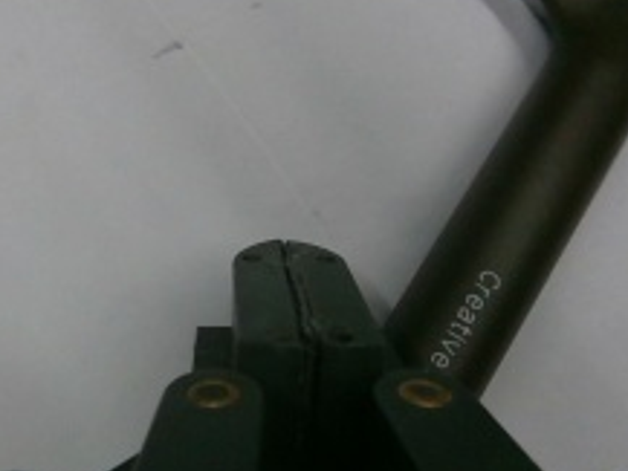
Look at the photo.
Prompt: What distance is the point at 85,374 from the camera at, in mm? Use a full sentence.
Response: The range from the camera to the point at 85,374 is 106 mm.

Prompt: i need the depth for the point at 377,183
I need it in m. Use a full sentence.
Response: The range from the camera to the point at 377,183 is 0.121 m.

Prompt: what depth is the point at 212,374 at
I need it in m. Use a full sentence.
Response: The camera sees the point at 212,374 at a depth of 0.074 m.

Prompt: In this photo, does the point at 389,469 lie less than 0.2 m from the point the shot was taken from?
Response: Yes

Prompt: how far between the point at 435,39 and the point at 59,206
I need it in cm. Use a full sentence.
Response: distance from the point at 435,39 to the point at 59,206 is roughly 7.9 cm

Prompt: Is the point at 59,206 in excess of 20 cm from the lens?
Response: No

